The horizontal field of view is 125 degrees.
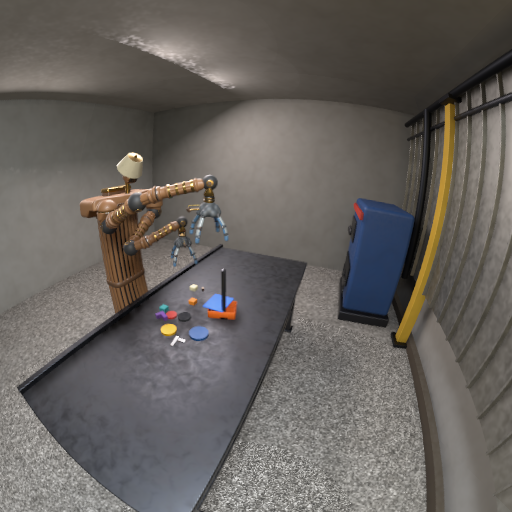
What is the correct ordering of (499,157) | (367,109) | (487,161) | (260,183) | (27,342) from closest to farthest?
(499,157) → (487,161) → (27,342) → (367,109) → (260,183)

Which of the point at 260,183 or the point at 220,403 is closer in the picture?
the point at 220,403

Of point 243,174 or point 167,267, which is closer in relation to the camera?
point 167,267

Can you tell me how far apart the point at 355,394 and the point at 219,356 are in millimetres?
1466

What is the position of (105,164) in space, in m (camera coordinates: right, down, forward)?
(-2.934, -1.783, 3.677)

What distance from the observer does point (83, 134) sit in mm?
2984

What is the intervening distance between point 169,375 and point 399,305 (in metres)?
3.24

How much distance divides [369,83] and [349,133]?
4.074 feet

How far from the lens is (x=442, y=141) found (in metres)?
1.81

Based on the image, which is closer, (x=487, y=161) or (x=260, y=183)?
(x=487, y=161)

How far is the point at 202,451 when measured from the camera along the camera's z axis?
64.9 centimetres

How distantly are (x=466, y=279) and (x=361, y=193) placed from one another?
2.75 m

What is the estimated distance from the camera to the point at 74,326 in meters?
2.24

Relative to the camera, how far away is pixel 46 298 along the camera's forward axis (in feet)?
8.59

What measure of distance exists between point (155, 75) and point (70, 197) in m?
2.49

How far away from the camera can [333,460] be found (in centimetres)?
117.9

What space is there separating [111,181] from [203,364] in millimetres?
4391

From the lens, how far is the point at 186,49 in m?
1.73

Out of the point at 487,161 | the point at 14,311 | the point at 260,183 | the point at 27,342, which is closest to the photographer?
the point at 487,161

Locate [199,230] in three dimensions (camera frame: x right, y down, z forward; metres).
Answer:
(-0.282, -0.127, 1.142)

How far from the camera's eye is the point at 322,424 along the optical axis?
1.50 meters

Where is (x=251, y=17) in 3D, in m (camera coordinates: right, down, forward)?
(-0.036, -1.934, 1.195)

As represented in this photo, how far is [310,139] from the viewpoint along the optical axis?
3717 mm
